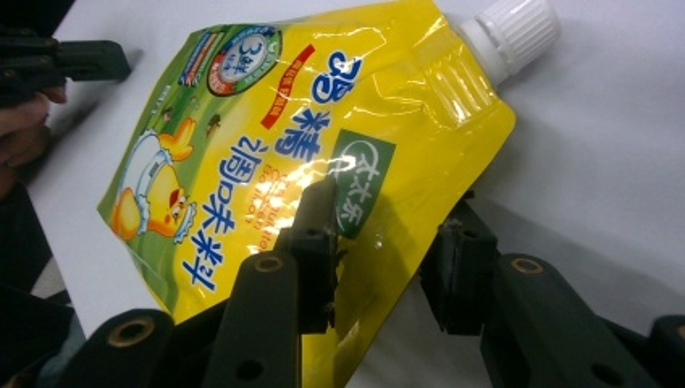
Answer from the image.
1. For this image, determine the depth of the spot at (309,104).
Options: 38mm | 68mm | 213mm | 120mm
120mm
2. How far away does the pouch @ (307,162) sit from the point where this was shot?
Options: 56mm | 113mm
113mm
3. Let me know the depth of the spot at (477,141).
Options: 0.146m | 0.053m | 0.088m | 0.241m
0.088m
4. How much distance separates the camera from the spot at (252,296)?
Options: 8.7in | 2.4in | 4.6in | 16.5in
2.4in
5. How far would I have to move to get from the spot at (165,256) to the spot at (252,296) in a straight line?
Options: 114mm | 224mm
114mm
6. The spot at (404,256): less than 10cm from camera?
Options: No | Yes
Yes
